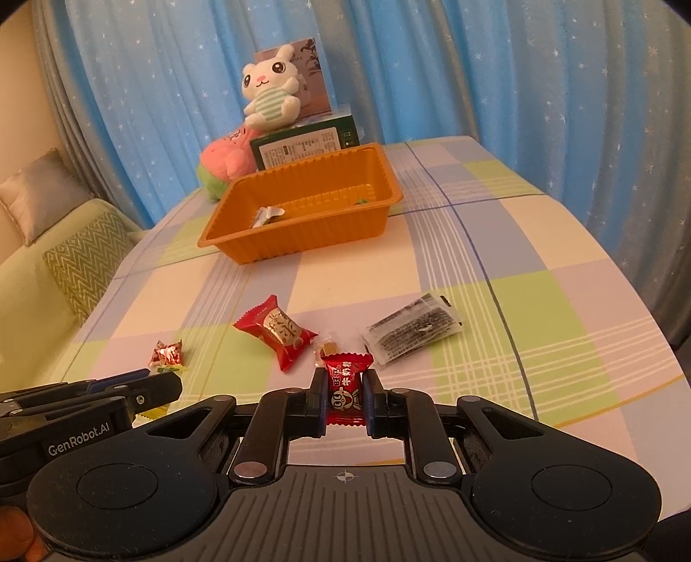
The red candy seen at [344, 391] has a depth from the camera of 12.8 cm.
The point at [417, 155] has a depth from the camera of 64.4 cm.
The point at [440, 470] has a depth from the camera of 5.6 cm.
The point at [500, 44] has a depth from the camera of 55.5 cm.
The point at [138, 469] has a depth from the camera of 4.9 cm.
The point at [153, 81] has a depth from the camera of 83.9 cm.
